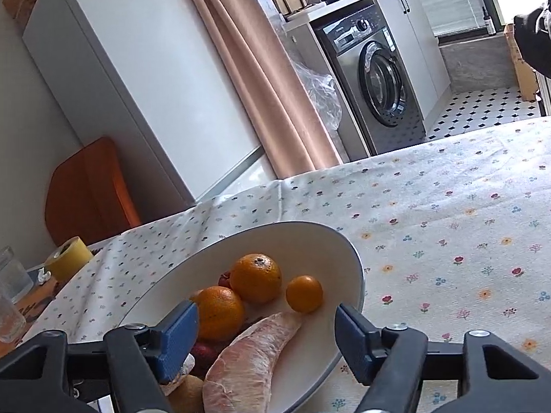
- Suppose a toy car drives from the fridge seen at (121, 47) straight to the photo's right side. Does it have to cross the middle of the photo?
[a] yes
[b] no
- [a] yes
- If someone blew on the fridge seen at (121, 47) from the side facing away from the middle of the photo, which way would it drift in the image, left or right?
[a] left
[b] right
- [b] right
